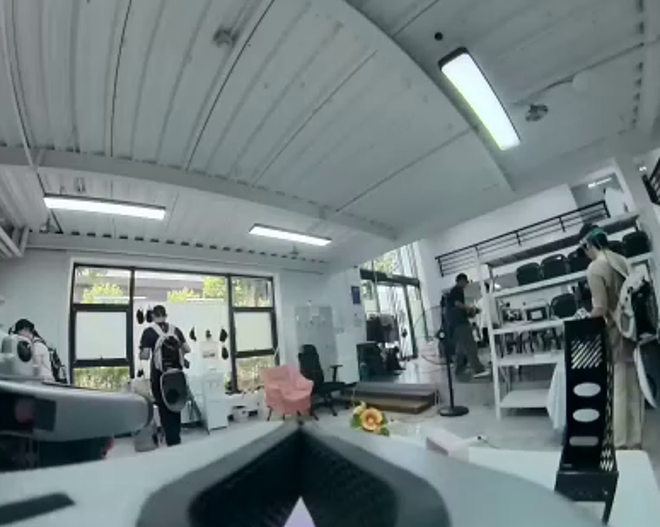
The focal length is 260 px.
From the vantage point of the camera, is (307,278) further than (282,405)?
Yes

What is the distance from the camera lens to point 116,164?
5.987 feet

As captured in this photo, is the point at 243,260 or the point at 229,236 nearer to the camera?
the point at 229,236

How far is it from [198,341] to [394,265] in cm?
471.9

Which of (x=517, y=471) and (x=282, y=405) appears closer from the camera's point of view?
(x=517, y=471)

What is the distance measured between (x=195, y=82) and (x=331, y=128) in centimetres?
115.2

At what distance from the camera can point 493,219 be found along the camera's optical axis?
24.114ft

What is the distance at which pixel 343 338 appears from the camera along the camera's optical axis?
16.817ft

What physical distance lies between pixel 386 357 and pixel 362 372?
2.640 feet

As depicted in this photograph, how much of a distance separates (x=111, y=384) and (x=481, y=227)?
382.73 inches

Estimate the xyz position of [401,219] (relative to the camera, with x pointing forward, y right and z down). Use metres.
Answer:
(4.063, 1.133, -0.712)

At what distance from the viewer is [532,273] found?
2.505 m

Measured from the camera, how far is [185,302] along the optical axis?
3841 millimetres

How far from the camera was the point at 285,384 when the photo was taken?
350.0 cm

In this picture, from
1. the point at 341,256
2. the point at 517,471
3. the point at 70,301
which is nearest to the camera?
the point at 517,471

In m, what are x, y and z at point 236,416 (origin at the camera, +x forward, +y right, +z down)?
(3.312, -1.406, 2.319)

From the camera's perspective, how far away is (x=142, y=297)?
11.181 ft

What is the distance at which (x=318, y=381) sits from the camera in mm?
4052

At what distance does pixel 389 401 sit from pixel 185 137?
13.891 ft

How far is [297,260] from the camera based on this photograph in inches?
206.29

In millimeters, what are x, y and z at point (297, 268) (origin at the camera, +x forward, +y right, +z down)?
(5191, -657, 98)

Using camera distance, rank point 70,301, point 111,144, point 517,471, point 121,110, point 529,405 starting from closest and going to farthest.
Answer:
point 517,471
point 121,110
point 111,144
point 529,405
point 70,301

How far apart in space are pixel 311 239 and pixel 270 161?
1.300 metres
